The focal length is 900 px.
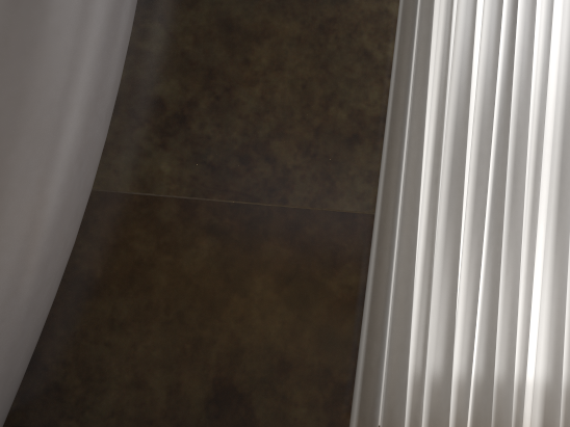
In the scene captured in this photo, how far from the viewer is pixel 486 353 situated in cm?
148

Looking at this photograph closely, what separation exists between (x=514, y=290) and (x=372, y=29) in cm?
47

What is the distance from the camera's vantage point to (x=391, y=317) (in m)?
1.46

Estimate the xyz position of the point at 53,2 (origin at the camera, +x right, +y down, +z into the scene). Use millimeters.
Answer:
(-276, -248, 1074)

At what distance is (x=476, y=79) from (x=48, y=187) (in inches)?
27.1

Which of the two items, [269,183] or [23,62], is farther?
[269,183]

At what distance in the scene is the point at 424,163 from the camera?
4.85 feet

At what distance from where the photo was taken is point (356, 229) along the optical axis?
150cm

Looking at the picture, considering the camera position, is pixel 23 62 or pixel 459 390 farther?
pixel 459 390

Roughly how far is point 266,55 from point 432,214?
369 millimetres

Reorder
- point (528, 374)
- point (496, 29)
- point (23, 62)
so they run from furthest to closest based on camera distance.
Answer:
point (528, 374), point (496, 29), point (23, 62)

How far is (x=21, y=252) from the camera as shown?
3.80ft

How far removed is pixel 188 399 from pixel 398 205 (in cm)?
44

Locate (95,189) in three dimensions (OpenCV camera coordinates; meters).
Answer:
(-0.30, -0.04, 1.48)

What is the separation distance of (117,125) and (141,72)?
9 centimetres

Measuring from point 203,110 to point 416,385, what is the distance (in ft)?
1.78

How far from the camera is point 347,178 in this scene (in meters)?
1.49

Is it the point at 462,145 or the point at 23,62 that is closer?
the point at 23,62

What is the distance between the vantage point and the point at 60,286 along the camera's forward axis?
1498 millimetres

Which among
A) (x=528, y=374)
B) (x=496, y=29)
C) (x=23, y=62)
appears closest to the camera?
(x=23, y=62)

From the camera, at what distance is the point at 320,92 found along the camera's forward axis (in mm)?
1474

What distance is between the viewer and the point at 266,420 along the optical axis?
60.4 inches

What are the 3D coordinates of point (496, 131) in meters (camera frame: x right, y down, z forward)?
(0.35, -0.13, 1.46)
